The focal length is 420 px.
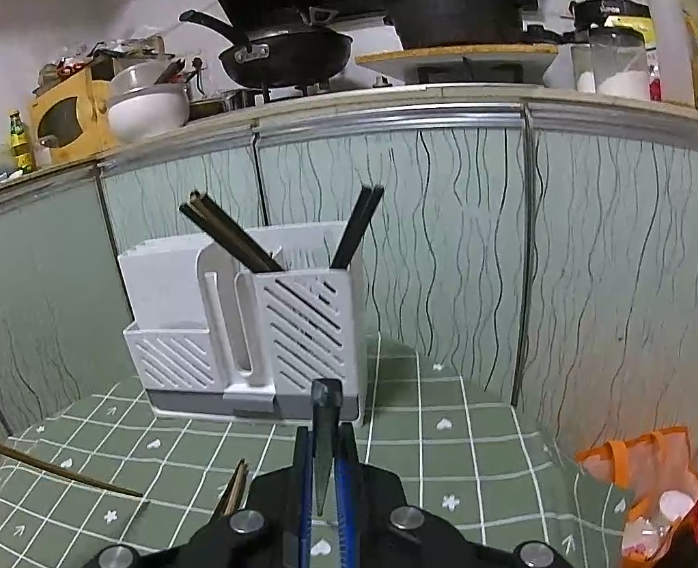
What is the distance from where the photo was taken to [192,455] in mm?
364

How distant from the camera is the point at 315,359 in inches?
14.60

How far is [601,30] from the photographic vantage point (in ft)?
1.605

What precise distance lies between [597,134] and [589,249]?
17.2 centimetres

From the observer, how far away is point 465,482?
31.5cm

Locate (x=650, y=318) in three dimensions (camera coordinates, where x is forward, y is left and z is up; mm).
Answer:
(551, -490, -36)

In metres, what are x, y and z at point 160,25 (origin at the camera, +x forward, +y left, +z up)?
(1.266, 0.683, 1.017)

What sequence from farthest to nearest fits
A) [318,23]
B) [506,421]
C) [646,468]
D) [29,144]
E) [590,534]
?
1. [29,144]
2. [318,23]
3. [646,468]
4. [506,421]
5. [590,534]

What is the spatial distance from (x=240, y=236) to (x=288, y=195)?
1.359ft

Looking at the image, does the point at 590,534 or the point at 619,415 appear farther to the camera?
the point at 619,415

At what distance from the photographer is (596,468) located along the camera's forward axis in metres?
0.507

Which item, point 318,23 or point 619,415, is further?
point 318,23

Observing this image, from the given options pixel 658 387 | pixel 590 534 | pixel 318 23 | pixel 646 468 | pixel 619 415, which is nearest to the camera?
pixel 590 534

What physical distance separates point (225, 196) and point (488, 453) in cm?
64.0

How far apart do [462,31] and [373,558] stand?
2.871 ft

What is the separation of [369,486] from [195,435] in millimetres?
361

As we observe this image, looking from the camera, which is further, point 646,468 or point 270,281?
point 646,468

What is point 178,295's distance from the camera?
38.6 centimetres

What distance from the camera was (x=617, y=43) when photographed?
0.486 m

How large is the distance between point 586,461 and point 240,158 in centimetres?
77.0

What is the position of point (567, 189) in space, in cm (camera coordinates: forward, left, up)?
(54.3, -31.7, 14.5)

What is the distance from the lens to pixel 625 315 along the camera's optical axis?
1.863 ft

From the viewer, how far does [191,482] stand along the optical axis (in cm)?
33.1
